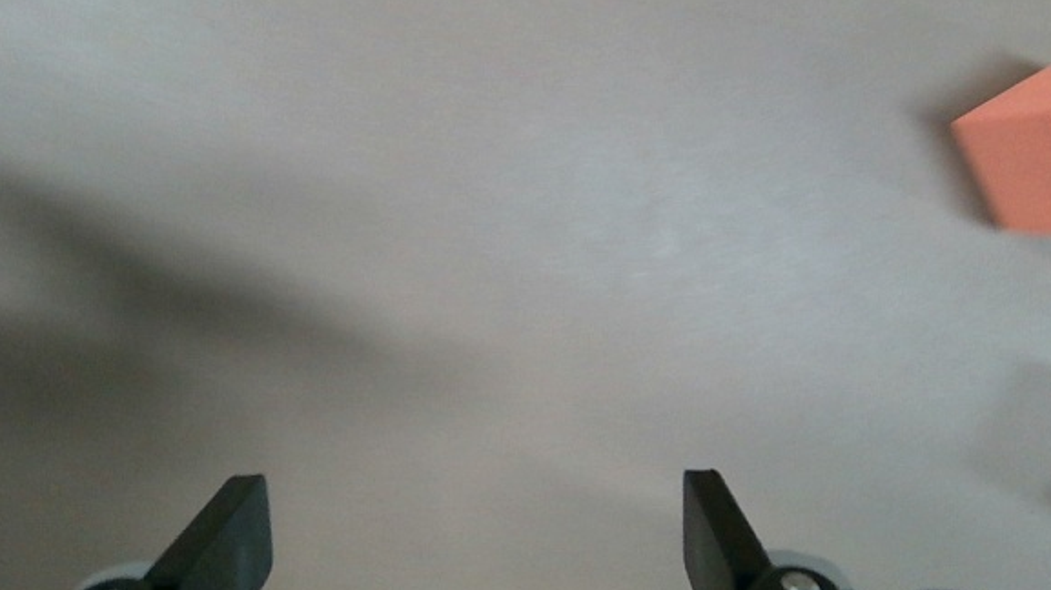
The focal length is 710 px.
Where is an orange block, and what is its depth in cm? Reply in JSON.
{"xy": [1033, 141], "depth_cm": 30.2}
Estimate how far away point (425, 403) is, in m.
0.314
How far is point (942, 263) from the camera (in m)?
0.343
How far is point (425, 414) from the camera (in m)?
0.314
